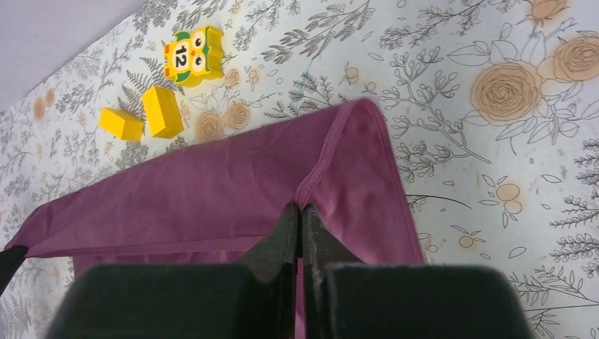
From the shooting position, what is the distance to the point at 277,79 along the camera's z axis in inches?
11.01

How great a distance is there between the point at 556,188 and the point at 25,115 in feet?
2.407

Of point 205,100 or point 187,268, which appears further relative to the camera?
point 205,100

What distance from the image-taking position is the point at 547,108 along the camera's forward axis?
18.7cm

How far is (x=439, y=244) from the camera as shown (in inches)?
8.52

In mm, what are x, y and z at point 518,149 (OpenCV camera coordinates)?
(139, -15, 194)

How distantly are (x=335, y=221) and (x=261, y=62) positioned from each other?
168 mm

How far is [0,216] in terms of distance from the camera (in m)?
0.578

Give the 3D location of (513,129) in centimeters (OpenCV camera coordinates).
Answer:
(13.6, -2.8, 19.5)

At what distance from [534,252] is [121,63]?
473 millimetres

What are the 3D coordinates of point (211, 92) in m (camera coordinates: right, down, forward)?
(-0.095, -0.084, 0.319)

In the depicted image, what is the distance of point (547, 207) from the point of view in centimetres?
18.7

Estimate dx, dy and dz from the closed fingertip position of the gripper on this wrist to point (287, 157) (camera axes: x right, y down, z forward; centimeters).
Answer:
(-1.0, -2.9, 7.2)

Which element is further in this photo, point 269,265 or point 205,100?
point 205,100

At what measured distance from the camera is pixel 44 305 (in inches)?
19.56

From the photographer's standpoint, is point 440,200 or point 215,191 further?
point 215,191

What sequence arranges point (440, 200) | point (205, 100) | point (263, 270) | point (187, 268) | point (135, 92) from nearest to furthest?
1. point (187, 268)
2. point (263, 270)
3. point (440, 200)
4. point (205, 100)
5. point (135, 92)

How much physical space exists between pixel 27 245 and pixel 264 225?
0.384 metres

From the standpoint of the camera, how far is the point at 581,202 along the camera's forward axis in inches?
7.05

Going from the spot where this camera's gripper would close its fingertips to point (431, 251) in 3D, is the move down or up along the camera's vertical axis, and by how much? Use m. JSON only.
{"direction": "down", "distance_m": 0.038}

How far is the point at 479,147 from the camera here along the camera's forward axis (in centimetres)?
20.4

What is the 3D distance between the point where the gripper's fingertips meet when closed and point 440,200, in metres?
0.119

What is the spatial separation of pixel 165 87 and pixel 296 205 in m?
0.289

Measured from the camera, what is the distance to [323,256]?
3.27 inches

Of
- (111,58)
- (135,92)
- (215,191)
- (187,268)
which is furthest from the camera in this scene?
(111,58)

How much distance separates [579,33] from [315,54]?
0.175 m

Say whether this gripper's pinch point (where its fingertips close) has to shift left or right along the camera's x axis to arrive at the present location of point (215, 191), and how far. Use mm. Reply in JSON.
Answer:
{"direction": "left", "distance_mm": 70}
